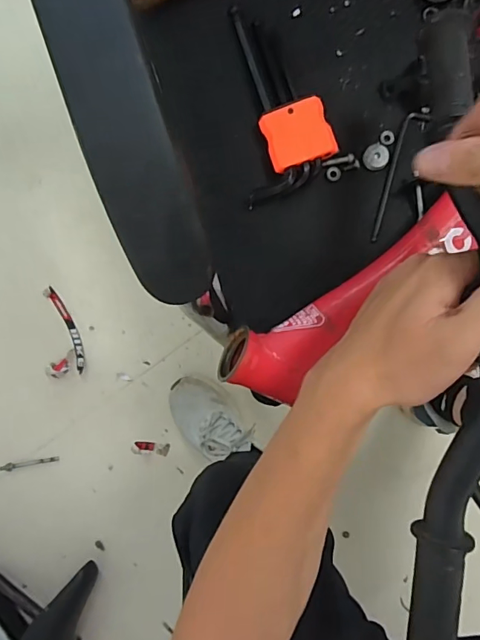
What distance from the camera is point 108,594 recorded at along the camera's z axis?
2.902 ft

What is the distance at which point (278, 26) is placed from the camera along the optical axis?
40.7 cm

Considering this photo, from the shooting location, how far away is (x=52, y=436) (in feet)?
2.898

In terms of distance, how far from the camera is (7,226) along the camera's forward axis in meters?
0.905

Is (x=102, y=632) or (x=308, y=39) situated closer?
(x=308, y=39)

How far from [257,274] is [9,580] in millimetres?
851

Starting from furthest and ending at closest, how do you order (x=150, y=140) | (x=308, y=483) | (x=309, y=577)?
(x=309, y=577) → (x=308, y=483) → (x=150, y=140)

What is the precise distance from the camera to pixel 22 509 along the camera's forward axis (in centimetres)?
89.3

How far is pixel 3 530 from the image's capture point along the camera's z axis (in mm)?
887

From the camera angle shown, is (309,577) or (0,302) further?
(0,302)

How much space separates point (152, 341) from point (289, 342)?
21.72 inches

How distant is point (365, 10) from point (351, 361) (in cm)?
33.1

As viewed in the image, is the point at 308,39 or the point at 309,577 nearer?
the point at 309,577

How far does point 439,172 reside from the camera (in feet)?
0.730

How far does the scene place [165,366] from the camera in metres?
0.873

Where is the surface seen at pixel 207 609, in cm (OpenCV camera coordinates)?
(-2.1, 18.7, 30.0)

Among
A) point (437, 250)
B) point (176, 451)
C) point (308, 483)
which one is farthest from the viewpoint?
point (176, 451)

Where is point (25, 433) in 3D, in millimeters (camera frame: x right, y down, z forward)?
(-410, 217, 888)

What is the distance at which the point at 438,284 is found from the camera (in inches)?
9.94

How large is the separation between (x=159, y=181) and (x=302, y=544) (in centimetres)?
22.9

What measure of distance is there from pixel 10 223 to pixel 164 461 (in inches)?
21.64

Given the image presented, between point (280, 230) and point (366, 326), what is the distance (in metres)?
0.171

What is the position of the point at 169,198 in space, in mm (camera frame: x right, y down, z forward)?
(-35, -60, 228)
